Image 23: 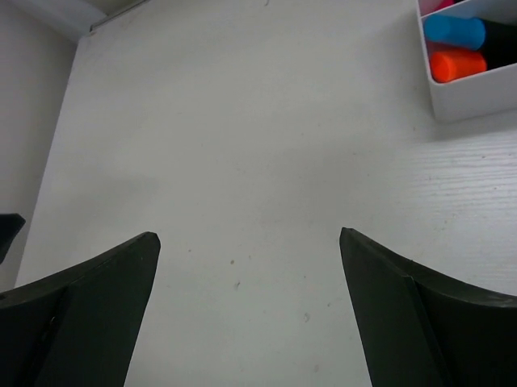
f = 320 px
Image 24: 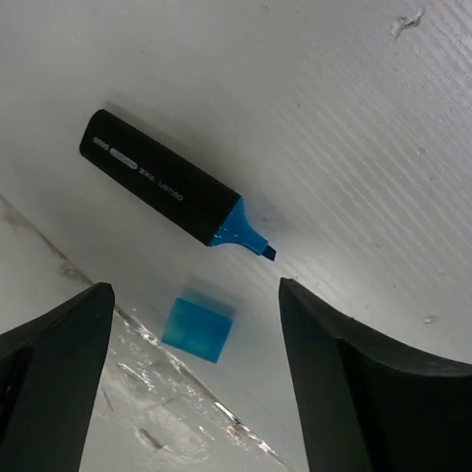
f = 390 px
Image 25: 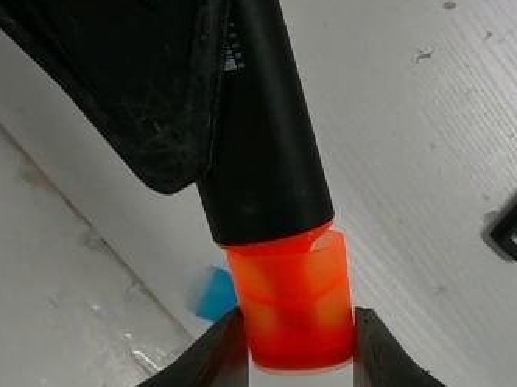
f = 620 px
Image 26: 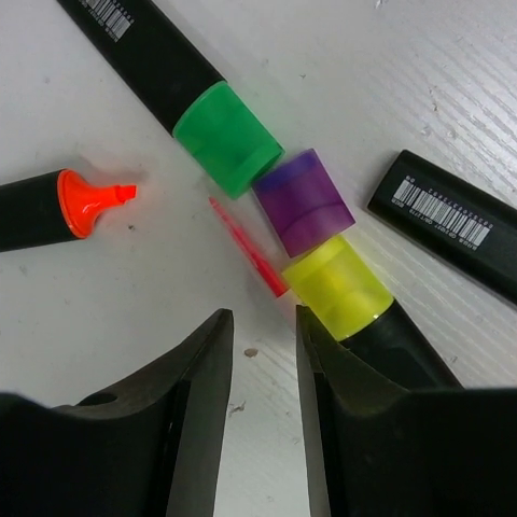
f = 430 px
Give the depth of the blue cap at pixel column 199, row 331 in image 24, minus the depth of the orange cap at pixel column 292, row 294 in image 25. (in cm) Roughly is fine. 6 cm
